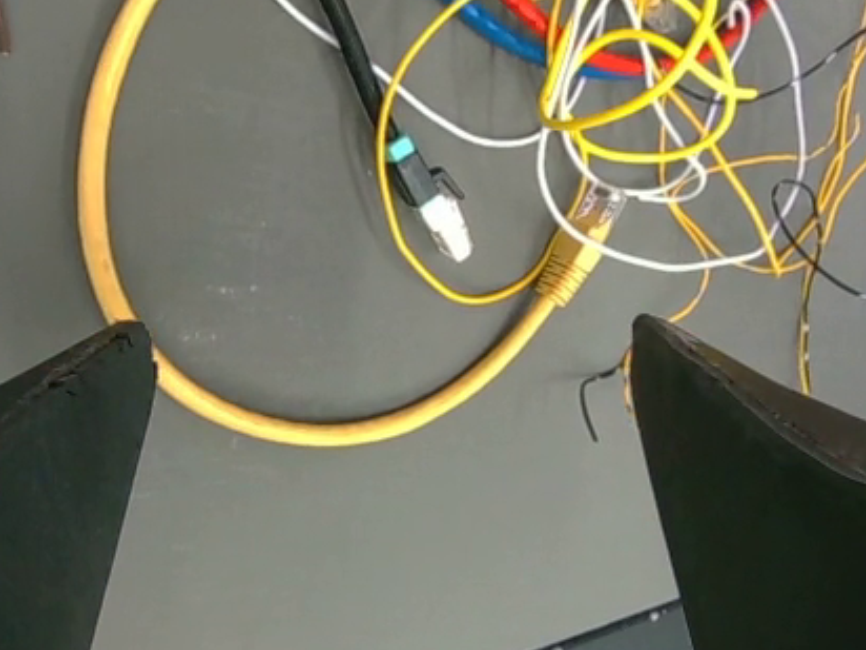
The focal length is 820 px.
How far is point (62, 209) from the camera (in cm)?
19.2
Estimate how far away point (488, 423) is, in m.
0.271
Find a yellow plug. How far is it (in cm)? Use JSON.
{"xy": [570, 261], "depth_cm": 26.9}
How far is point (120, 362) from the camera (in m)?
0.132
